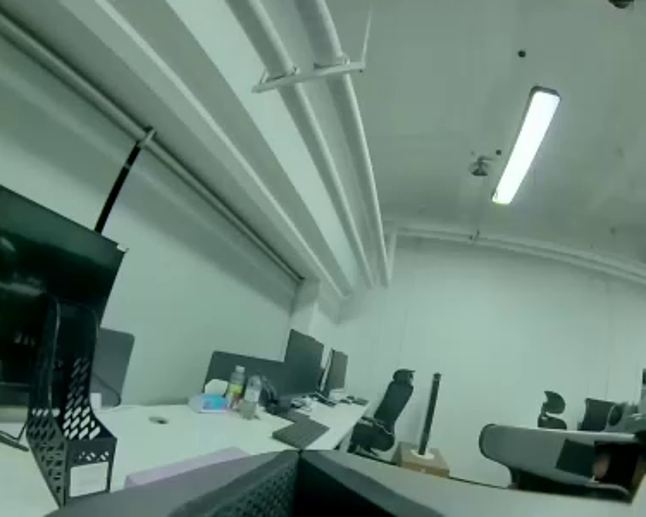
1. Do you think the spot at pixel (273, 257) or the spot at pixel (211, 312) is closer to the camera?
spot at pixel (211, 312)
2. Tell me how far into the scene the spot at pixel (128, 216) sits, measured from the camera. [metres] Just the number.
0.89
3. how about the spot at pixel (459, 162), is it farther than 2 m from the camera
Yes
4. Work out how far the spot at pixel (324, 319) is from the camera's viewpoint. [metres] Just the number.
2.60
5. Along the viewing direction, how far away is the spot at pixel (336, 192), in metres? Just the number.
1.52
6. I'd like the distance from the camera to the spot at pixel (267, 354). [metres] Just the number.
1.94
